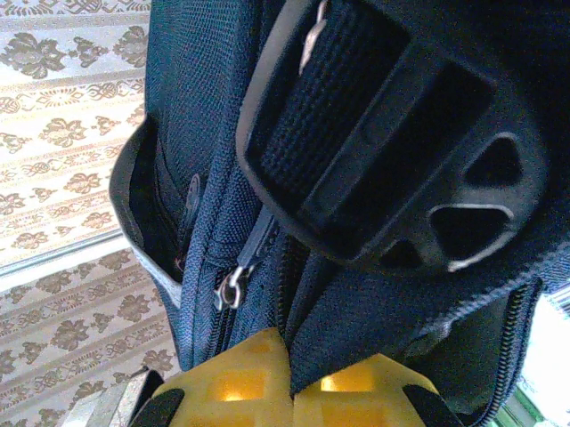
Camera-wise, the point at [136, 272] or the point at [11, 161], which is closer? point at [11, 161]
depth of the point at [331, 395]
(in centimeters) 6
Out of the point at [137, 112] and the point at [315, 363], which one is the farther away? point at [137, 112]
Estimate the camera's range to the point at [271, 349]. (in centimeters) 8
